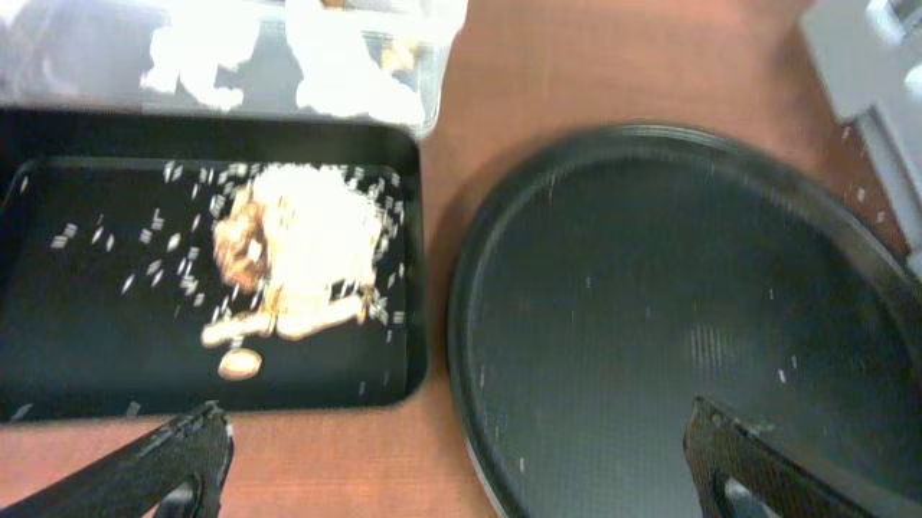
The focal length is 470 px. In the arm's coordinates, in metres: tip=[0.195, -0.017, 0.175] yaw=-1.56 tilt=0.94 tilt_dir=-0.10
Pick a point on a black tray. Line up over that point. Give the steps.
Black tray: at (72, 331)
Going straight down, the gripper lands at: (409, 472)
Gap right in the picture ~ -0.194 m
Gap up in the picture ~ 0.068 m
Picture right, in the arm's axes = (cos(yaw), sin(yaw)) = (cos(-1.56), sin(-1.56)) = (0.011, -1.000)
Picture up, in the arm's axes = (-sin(yaw), cos(yaw)) = (1.000, 0.011)
Move = gap right * picture right + gap up * picture up = -0.194 * (0.011, -1.000) + 0.068 * (1.000, 0.011) = (0.066, 0.195) m
Goal = tip + move = (0.195, -0.017) + (0.066, 0.195) = (0.261, 0.178) m
Distance to move = sqrt(0.066**2 + 0.195**2) = 0.206 m
Already lined up (within 0.02 m)? 0.206 >= 0.02, so no
